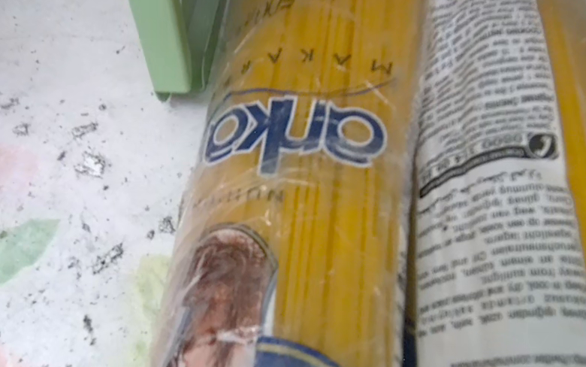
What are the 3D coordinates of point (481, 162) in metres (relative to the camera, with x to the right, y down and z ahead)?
(0.047, -0.003, 0.138)

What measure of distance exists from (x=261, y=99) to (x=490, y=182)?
0.062m

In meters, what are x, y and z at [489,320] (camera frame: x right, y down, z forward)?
(0.043, 0.029, 0.116)

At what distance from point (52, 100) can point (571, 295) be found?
177mm

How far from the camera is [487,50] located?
155mm

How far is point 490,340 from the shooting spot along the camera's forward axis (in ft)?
0.374

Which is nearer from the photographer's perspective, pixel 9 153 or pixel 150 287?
pixel 150 287

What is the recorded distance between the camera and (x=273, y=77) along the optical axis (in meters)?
0.150

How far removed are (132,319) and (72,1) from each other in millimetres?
142

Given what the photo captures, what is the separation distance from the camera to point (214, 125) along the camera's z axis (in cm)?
15.2

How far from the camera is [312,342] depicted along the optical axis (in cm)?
10.7

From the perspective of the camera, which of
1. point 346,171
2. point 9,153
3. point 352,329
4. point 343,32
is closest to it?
point 352,329

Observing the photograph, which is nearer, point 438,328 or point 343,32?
point 438,328

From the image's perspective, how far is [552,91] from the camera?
0.474 feet

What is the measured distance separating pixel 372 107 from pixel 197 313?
70mm

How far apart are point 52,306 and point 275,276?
0.254 feet

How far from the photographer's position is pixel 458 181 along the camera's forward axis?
140 mm

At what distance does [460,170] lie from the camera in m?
0.141

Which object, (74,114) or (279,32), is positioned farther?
(74,114)

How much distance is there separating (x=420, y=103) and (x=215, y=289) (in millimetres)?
81

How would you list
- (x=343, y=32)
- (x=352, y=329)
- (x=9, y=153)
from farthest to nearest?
1. (x=9, y=153)
2. (x=343, y=32)
3. (x=352, y=329)

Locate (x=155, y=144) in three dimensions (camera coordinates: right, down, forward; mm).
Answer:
(-50, -12, 180)

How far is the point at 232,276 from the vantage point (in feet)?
0.382
